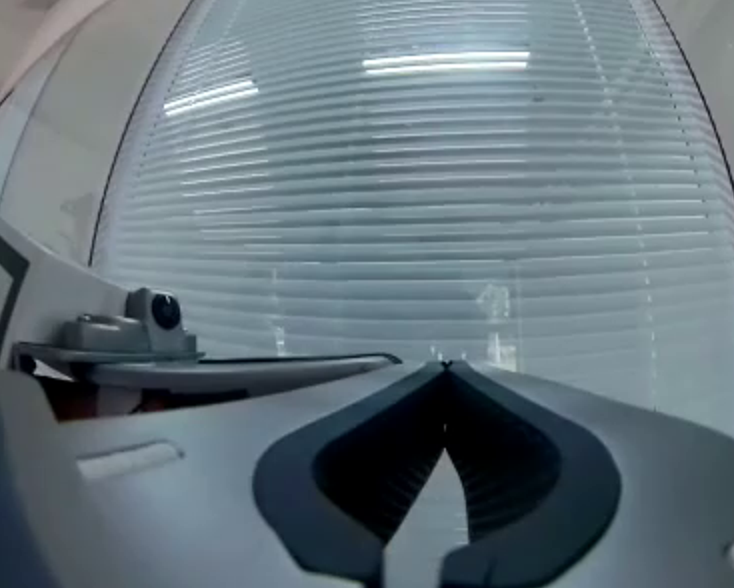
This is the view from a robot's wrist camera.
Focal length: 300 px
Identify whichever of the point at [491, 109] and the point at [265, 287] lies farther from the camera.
point at [265, 287]
